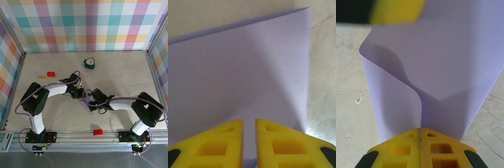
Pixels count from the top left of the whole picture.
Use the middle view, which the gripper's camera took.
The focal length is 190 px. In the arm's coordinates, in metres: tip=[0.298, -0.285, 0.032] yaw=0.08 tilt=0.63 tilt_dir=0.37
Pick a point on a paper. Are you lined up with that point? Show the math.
Paper: at (222, 72)
Spot straight below the gripper: (234, 115)
Error right in the image ≈ -0.007 m
Error up in the image ≈ 0.028 m
Image right, in the arm's axes = (cos(yaw), sin(yaw)) = (cos(0.08), sin(0.08)) = (0.997, 0.080)
Image up, in the arm's axes = (-sin(yaw), cos(yaw)) = (-0.080, 0.997)
Move = error right × image right + error up × image up = -0.007 × (0.997, 0.080) + 0.028 × (-0.080, 0.997) = (-0.009, 0.027) m
New position = tip + move = (0.298, -0.285) + (-0.009, 0.027) = (0.289, -0.258) m
Length of the move = √((-0.009)² + 0.027²) = 0.028 m
Lined up (within 0.02 m)? 0.028 ≥ 0.02, so no
